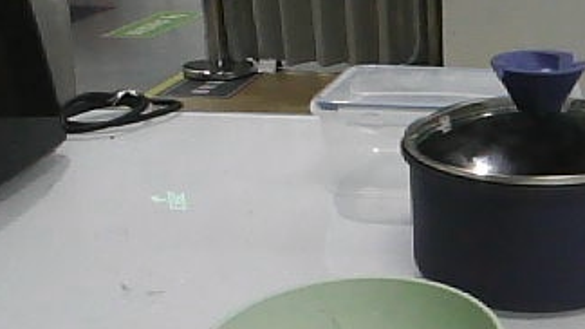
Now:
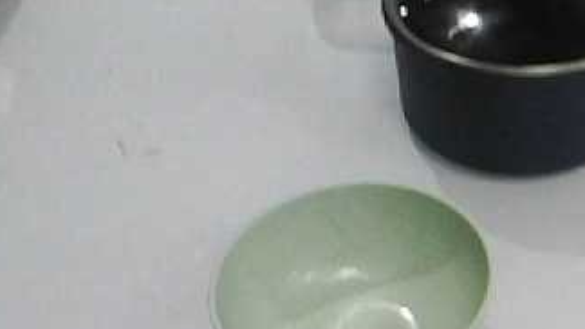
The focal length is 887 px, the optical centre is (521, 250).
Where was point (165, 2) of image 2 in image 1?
[191, 188]
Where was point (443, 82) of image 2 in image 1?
[455, 204]
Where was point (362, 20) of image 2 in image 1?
[382, 203]
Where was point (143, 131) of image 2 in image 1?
[149, 276]
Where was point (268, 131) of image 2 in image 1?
[275, 277]
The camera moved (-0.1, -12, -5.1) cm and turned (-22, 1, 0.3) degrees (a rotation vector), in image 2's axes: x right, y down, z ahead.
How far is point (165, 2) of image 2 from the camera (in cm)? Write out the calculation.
Match in image 1: (191, 188)
Lens distortion: small
Without the rotation = (191, 188) rotated by (22, -1, -0.3) degrees = (134, -182)
Shift in y = -182 - 2 = -184 px
Pixels from centre = -182 - 250 = -432 px
Depth = (focal length * move down - pixels from centre * move ahead) / shift = (887 * (-12) - (-432) * (-5.1)) / (-184) = (-10644 - 2203.2) / (-184) = -12847.2 / (-184) = 69.8 cm
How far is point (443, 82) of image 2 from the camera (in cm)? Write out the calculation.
Match in image 1: (455, 204)
Lens distortion: small
Without the rotation = (455, 204) rotated by (22, -1, -0.3) degrees = (430, -163)
Shift in y = -163 - 82 = -245 px
Pixels from centre = -163 - 250 = -413 px
Depth = (focal length * move down - pixels from centre * move ahead) / shift = (887 * (-12) - (-413) * (-5.1)) / (-245) = (-10644 - 2106.3) / (-245) = -12750.3 / (-245) = 52.0 cm
